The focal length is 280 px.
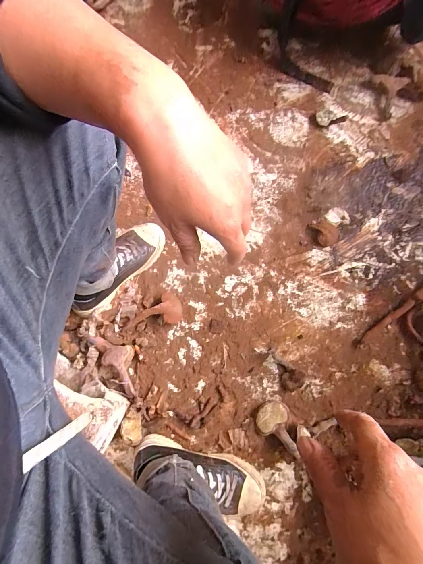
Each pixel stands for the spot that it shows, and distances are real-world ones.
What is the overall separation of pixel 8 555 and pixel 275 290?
504 millimetres

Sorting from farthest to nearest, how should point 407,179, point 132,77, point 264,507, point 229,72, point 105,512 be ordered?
point 229,72 > point 407,179 > point 264,507 > point 105,512 > point 132,77

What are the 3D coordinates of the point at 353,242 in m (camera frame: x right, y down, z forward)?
(0.300, -0.083, 0.597)

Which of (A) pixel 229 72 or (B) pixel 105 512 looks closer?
(B) pixel 105 512

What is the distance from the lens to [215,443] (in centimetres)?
52.8

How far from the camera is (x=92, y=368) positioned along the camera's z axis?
0.525 metres

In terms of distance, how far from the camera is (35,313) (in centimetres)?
29.5

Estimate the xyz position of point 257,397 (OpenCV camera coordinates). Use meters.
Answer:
(0.088, 0.222, 0.543)

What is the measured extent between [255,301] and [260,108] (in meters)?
0.465

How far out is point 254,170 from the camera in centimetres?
64.3

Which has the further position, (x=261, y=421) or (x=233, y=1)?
(x=233, y=1)

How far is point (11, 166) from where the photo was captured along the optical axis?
238mm

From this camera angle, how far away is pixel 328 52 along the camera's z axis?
681 mm

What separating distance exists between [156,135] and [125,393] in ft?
1.628

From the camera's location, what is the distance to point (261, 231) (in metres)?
0.612

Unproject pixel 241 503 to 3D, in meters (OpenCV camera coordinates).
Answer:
(0.050, 0.367, 0.471)

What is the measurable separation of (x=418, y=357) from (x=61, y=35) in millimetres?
681

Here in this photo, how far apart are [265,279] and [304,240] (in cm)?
12.0

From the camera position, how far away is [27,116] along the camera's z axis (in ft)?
0.637

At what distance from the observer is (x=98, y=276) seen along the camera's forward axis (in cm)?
47.0

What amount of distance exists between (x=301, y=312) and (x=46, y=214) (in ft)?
1.558

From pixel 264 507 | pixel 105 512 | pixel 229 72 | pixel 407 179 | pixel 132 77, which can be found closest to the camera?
pixel 132 77

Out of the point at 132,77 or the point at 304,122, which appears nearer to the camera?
the point at 132,77
